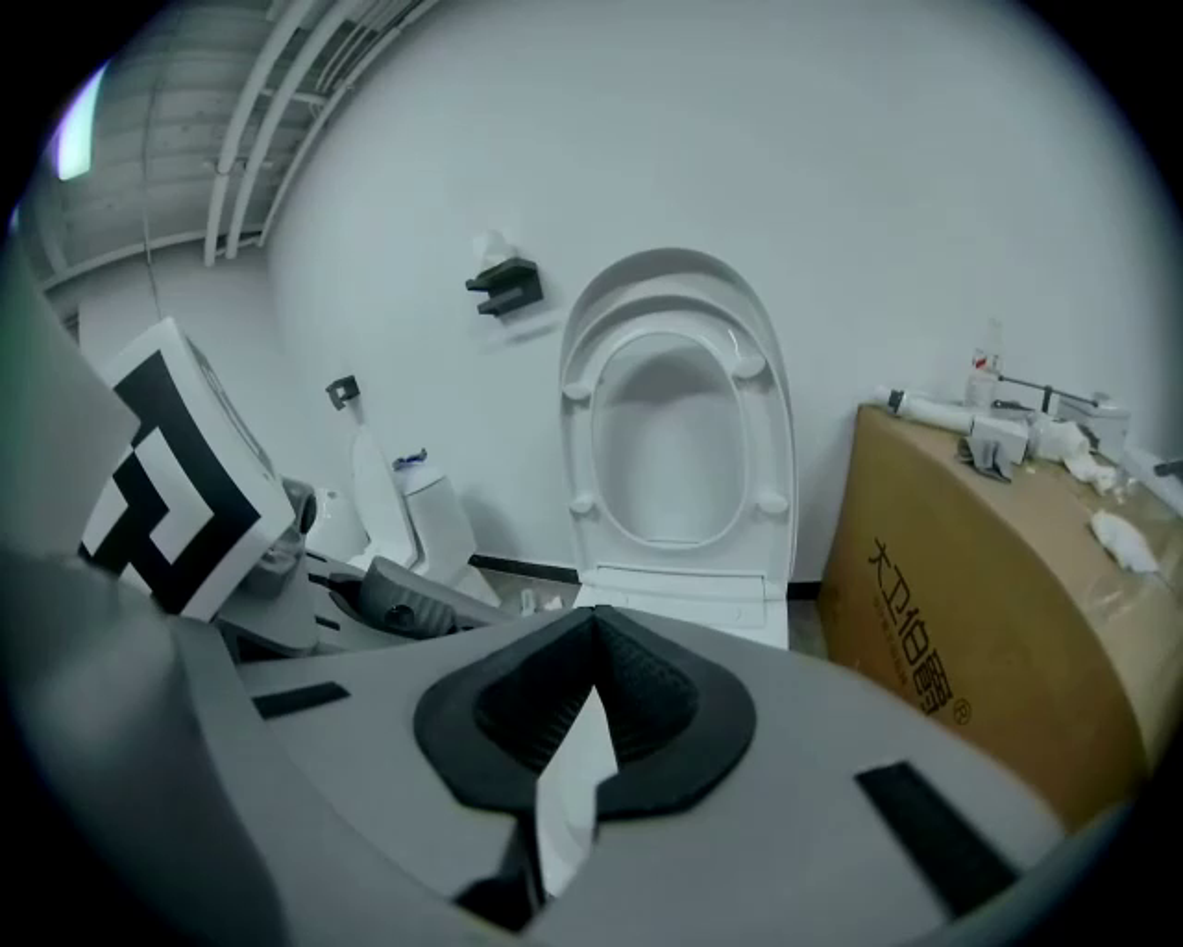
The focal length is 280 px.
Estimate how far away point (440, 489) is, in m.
0.854
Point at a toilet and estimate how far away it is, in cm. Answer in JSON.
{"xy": [679, 468], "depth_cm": 46.2}
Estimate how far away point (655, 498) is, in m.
0.486
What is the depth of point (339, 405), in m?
1.102
